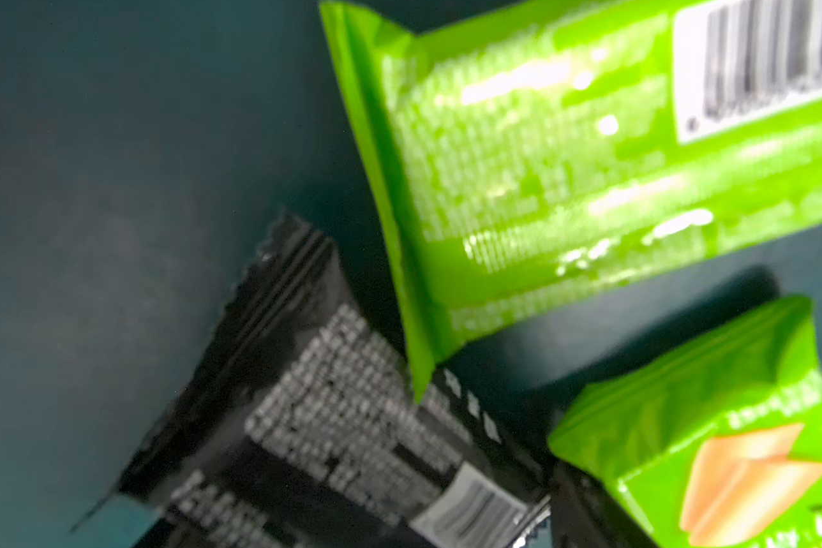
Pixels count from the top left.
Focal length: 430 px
(1) Report fingertip-to-black packet near (341,464) range. Use inches. Number only.
Solution: 1.2
(2) What side-to-side motion aligns the claw with the green packet near (588,134)? Use inches. Number only. Use signs: + is right.
Solution: 0.9
(3) I'm the arm. In my wrist camera, how far is the green packet near (588,134) above or below where I'm pointing? Use inches. Number only. Use signs: + is up.
Solution: 2.9
